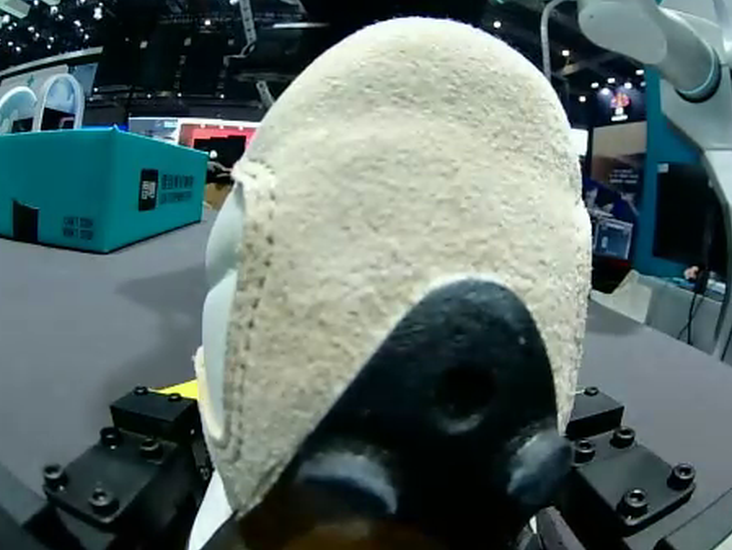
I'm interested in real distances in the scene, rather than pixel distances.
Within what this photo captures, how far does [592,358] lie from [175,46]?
6.290 m

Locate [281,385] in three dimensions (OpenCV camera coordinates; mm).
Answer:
(-13, 16, 48)

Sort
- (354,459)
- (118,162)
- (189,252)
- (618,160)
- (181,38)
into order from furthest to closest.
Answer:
(181,38), (618,160), (189,252), (118,162), (354,459)

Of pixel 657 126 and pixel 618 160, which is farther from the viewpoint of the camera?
pixel 618 160

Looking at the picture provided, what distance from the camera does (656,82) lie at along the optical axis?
1.266 m

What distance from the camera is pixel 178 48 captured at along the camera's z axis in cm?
408.2

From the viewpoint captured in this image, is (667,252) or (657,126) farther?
(657,126)

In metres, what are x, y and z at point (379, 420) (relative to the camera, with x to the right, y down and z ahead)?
(0.002, 0.020, 0.045)

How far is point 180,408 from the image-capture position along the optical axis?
0.231 feet

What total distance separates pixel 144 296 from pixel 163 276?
0.057 metres

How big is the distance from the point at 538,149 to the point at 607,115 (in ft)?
19.339

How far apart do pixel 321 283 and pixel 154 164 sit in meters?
0.471

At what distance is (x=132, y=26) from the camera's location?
3.725 m

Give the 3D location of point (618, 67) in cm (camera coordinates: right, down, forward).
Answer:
(391.3, -315.8, 353.9)

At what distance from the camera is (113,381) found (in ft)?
0.405

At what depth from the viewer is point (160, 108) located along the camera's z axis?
4.330m

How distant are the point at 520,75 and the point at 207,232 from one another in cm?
56.2

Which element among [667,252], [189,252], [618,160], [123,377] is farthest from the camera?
[618,160]

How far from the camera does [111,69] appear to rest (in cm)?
390.5

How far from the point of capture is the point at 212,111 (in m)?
4.519

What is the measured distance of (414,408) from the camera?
45 mm

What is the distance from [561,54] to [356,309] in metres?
6.356

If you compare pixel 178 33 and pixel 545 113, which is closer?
pixel 545 113
